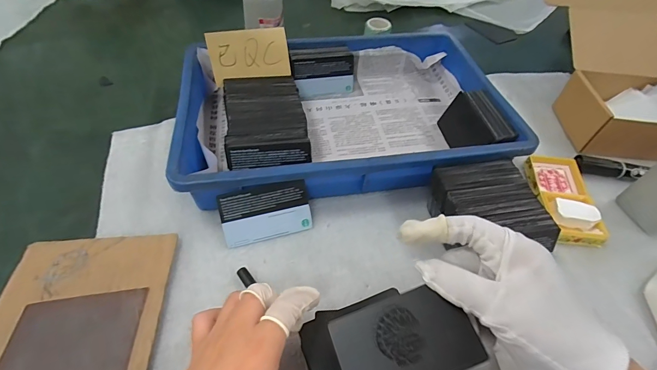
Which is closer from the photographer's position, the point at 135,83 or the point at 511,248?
the point at 511,248

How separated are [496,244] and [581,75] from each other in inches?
14.05

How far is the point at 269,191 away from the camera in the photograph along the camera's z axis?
33.4 cm

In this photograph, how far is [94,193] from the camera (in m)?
0.367

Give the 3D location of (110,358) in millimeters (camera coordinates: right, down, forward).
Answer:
(-166, 132, 262)

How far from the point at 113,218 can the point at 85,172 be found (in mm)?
80

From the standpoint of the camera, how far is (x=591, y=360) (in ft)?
0.634

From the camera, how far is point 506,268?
211 mm

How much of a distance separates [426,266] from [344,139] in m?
0.235

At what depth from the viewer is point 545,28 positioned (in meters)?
0.623

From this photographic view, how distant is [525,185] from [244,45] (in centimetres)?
34.3

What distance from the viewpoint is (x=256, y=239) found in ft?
1.115

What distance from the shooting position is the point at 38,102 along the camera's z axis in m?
0.452

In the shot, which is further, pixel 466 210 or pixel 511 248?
pixel 466 210

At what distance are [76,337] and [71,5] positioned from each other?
0.626m

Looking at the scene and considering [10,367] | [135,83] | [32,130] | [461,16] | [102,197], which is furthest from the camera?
[461,16]

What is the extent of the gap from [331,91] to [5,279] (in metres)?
0.405

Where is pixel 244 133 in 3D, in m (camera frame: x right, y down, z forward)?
(-0.088, -0.054, 0.359)

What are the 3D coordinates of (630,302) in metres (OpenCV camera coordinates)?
(0.274, 0.107, 0.312)

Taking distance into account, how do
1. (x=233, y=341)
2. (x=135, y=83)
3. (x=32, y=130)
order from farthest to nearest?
(x=135, y=83)
(x=32, y=130)
(x=233, y=341)

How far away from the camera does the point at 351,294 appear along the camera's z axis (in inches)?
12.16

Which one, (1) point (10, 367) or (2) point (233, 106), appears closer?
(1) point (10, 367)

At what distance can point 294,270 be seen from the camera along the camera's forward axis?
12.69 inches
